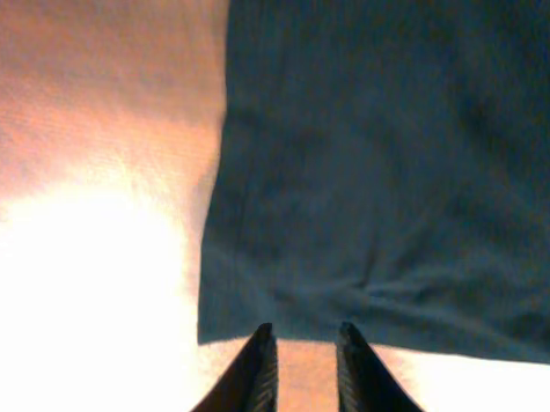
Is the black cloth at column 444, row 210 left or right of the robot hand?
Right

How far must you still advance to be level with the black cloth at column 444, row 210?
7 cm

